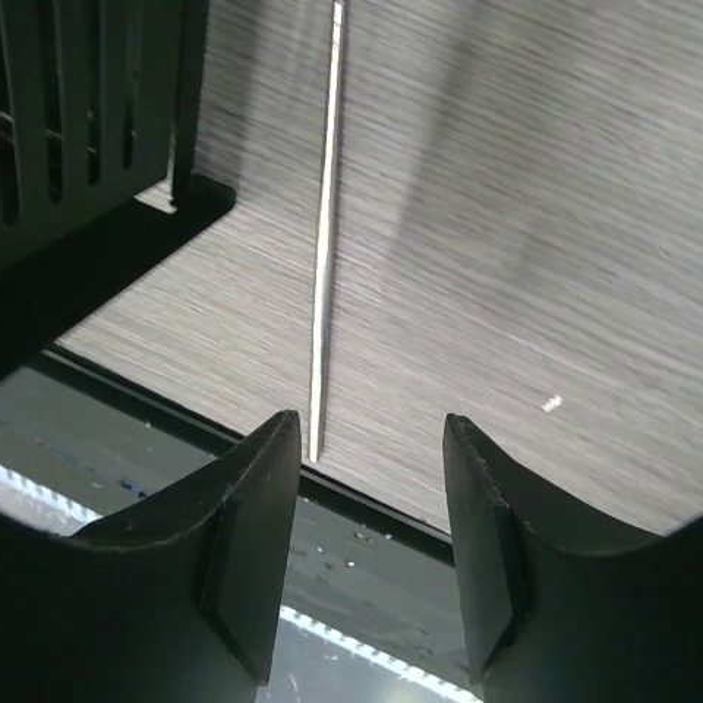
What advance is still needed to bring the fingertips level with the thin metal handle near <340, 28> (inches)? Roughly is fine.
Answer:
Around 4 inches forward.
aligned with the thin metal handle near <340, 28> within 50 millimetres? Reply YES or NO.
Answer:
NO
